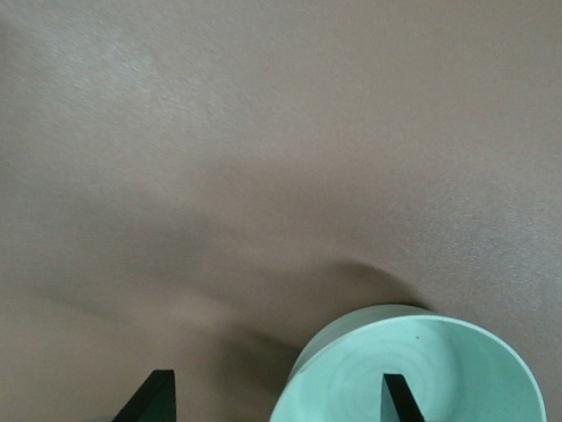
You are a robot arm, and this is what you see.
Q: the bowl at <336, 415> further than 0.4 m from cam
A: No
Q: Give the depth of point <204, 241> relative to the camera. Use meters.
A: Around 0.208 m.
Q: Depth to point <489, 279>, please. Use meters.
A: I'd estimate 0.212 m.
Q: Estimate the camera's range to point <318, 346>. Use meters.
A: 0.188 m.
